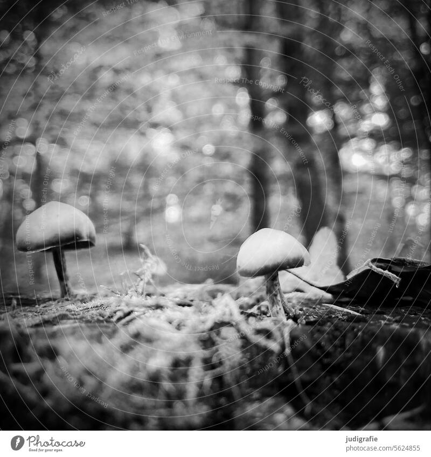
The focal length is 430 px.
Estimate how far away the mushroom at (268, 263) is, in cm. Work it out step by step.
Edge pixels: (299, 241), (271, 316)
Real size: about 2.9 cm
Size in pixels = sqrt((299 - 271)^2 + (316 - 241)^2) = 80 px
Depth = focal length * real size / size in pixels = 430 * 2.9 / 80 = 15.6 cm
